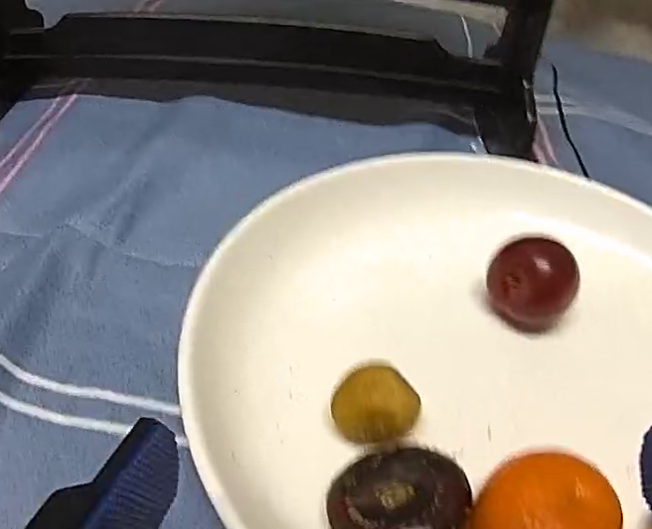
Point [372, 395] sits 19.4 centimetres from the camera.
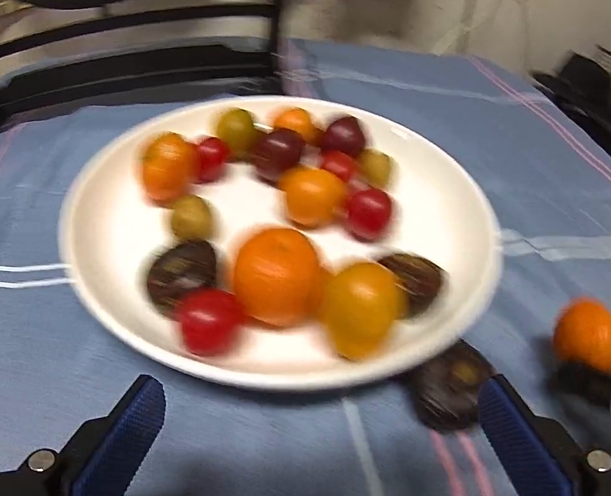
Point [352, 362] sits 16.0 centimetres from the camera.
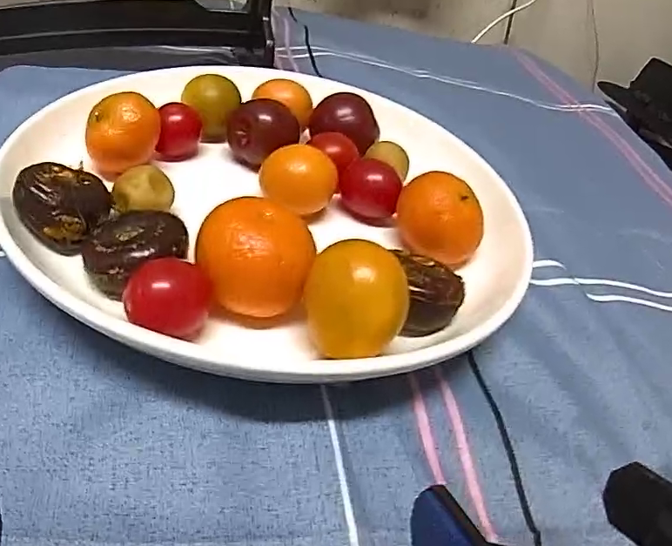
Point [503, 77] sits 58.8 centimetres from the camera.
